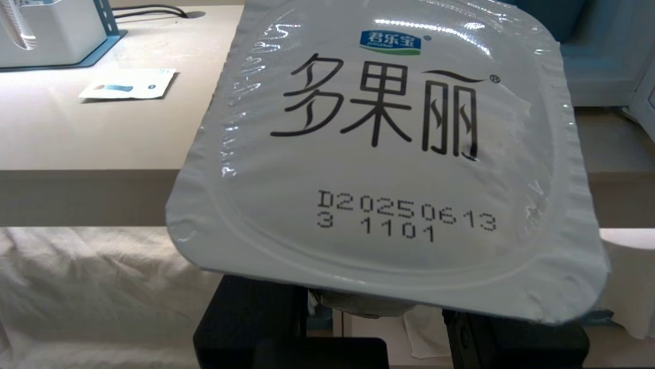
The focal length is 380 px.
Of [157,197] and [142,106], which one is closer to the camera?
[157,197]

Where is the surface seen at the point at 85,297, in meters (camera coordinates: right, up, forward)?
(-0.491, -0.229, 0.787)

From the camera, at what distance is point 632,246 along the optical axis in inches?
25.62

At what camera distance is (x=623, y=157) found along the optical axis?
0.44 metres

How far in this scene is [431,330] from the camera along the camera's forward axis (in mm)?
773

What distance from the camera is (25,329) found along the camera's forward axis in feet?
2.65

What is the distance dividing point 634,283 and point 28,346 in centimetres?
118.9

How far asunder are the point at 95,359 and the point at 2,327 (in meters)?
0.21

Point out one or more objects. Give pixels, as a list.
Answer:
- cup [387, 138]

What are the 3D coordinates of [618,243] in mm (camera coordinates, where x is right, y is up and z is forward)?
(506, -102, 652)

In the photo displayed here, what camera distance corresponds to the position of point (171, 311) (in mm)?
776

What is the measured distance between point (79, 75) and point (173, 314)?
478mm

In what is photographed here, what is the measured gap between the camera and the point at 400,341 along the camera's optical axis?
2.604ft

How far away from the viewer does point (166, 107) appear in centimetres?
55.4

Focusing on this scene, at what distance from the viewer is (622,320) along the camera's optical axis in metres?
0.73

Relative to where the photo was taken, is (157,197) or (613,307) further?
(613,307)

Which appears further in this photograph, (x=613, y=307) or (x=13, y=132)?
(x=613, y=307)

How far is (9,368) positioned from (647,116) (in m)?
1.16
